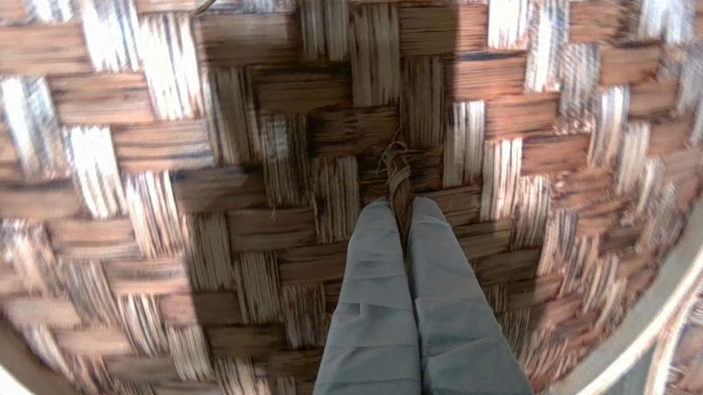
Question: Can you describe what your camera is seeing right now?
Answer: My grey, tape-like gripper fingers are closed at a small twisted fibre piece on a brown woven surface with a pale curved rim, partly in shadow.

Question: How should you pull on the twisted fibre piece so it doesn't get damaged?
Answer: Grip it firmly and lift slowly, without jerking.

Question: Guess how far pixel (612, 314) is from the lens. Answer in a sentence.
Answer: Pixel (612, 314) has a depth from the camera of 18.0 cm.

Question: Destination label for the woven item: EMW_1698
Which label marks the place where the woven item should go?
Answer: EMW_1698

Question: pixel (580, 305) or pixel (413, 158) nearer to camera
Answer in a sentence.
Answer: The nearer to the camera, of pixel (580, 305) and pixel (413, 158), is pixel (413, 158).

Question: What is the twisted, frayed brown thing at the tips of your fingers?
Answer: It looks like a small knot or loop of plant fibre on the woven surface.

Question: i need the depth for the small twisted loop handle at (398, 172)
Answer in a sentence.
Answer: The small twisted loop handle at (398, 172) has a depth from the camera of 14.6 cm.

Question: What depth would a depth sensor at the camera report for the weave at (189, 172)? Answer in a sentence.
Answer: The range from the camera to the weave at (189, 172) is 14.4 cm.

